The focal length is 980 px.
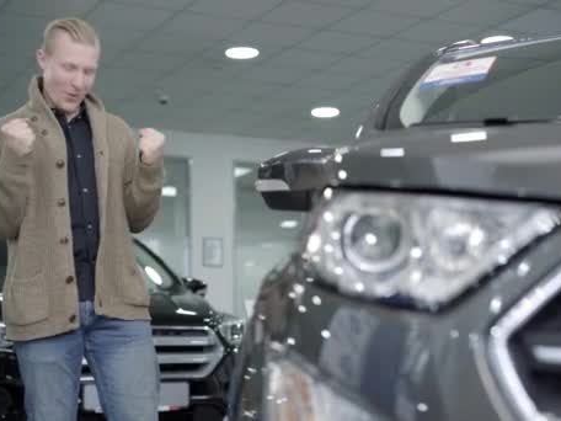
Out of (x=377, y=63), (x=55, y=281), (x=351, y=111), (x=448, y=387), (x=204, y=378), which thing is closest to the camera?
(x=448, y=387)

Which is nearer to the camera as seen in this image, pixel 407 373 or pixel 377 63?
pixel 407 373

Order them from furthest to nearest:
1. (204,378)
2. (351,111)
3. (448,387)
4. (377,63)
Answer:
(351,111) → (377,63) → (204,378) → (448,387)

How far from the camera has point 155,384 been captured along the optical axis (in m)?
2.51

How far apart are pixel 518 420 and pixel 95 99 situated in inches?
75.0

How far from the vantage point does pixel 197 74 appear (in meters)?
9.97

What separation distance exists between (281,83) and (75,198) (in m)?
8.10

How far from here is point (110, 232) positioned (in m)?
2.41

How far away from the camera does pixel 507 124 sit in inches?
44.6

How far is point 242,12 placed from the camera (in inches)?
313

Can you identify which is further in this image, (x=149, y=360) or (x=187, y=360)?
(x=187, y=360)

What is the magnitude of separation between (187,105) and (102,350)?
9.19 meters

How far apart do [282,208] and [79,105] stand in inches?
54.5

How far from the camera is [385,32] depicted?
27.9 feet

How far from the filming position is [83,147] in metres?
2.42

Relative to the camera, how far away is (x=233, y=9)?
7.86m

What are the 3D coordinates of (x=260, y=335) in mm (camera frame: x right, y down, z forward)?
(-20, 121, 956)

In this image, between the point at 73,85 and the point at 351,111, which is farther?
the point at 351,111

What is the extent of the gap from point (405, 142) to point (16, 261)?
1.59 m

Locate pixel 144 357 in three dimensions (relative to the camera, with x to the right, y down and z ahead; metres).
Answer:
(-0.34, 0.37, 2.45)

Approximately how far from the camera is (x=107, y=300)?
235 cm

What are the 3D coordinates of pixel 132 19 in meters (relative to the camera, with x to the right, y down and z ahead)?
(-1.21, -1.57, 8.06)

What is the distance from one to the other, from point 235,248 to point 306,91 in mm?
3468
